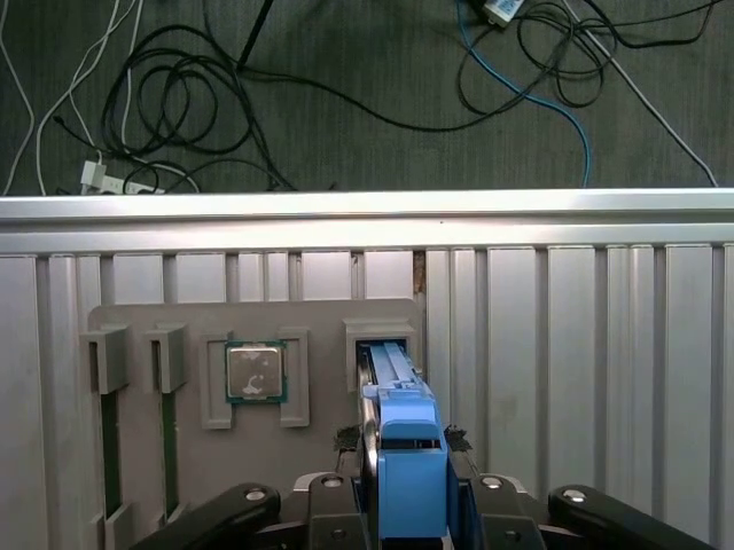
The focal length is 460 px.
Input: How far does the camera sit from the grey fixture plate at (310,328)? (in cm) Number only.
Output: 28.1
Input: Which is further off, the disk at (404,424) or the processor chip at (255,374)?
Output: processor chip
Input: whether the surface at (211,243) is farther from the viewer than the surface at (79,93)
Output: No.
Input: Could you work out the distance between the disk at (404,424) and the grey fixture plate at (310,328)? (in cm) Number only.
Output: 15.6
Input: What depth does the camera see the surface at (461,314) at? (in cm) Number only.
Output: 29.4
